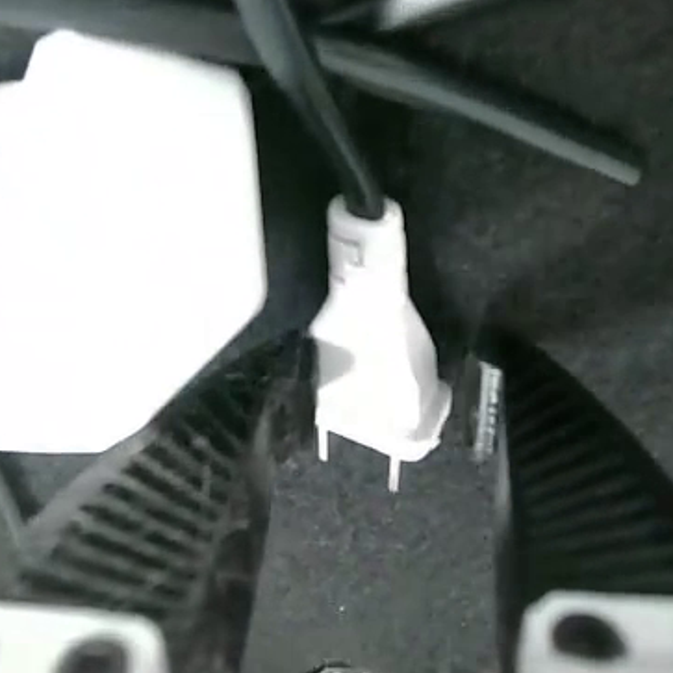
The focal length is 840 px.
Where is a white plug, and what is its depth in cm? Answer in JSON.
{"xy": [375, 323], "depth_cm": 11.1}
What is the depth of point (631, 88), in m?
0.09
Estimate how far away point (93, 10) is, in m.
0.08
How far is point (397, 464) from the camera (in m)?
0.15
